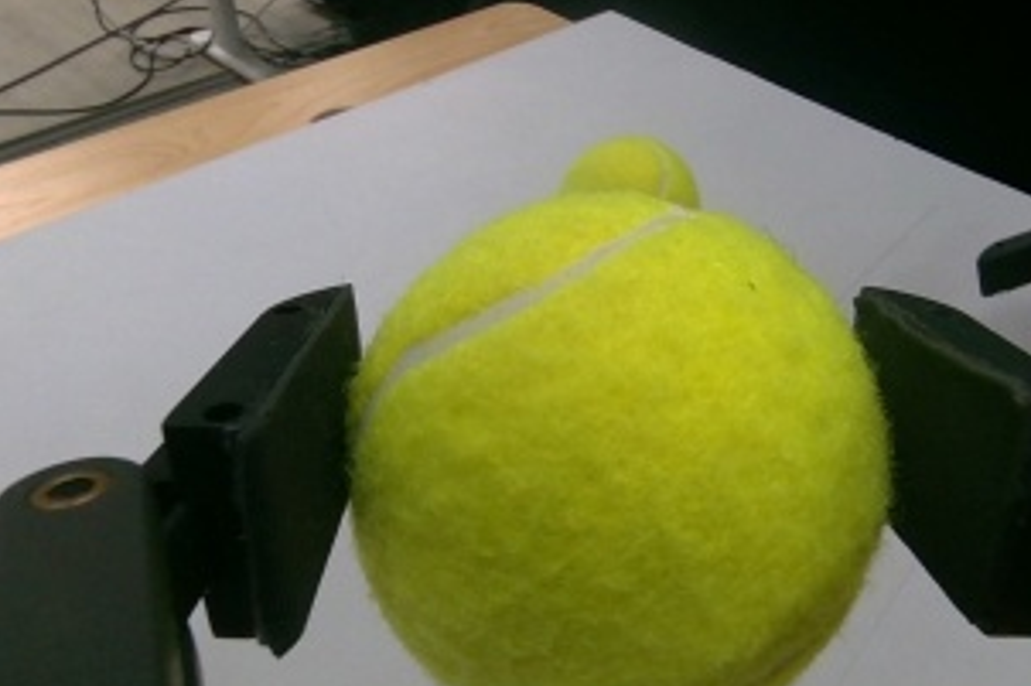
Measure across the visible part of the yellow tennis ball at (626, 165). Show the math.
Physical size ≈ 5.0 cm
Opposite edges: (578, 159), (689, 174)
Size in pixels = √((689 − 578)² + (174 − 159)²) = 112 px
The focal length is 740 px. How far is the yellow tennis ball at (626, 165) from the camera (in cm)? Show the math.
Distance from the camera = focal length × physical size ÷ size in pixels = 740 × 5.0 ÷ 112 = 33.0 cm
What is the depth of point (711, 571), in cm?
7.5
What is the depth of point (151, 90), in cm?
180.2
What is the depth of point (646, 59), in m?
0.54
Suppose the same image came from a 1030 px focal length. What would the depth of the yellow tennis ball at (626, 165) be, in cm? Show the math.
Distance from the camera = focal length × physical size ÷ size in pixels = 1030 × 5.0 ÷ 112 = 46.0 cm
